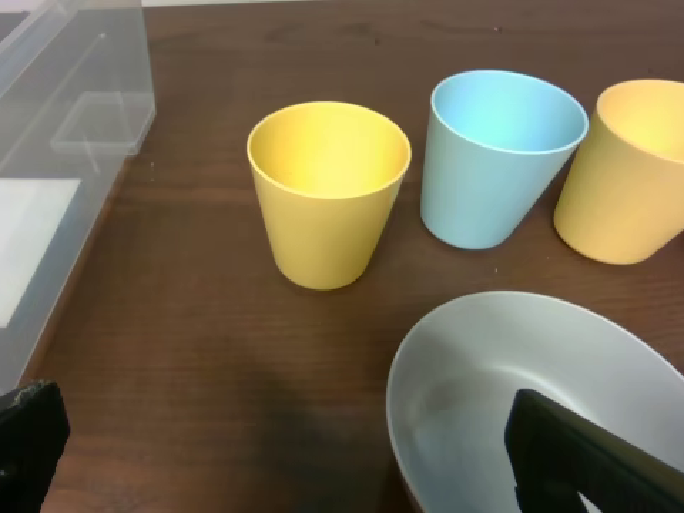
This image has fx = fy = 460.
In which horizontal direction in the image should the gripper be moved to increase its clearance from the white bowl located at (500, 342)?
Left.

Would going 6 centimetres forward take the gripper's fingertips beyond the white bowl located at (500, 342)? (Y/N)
N.

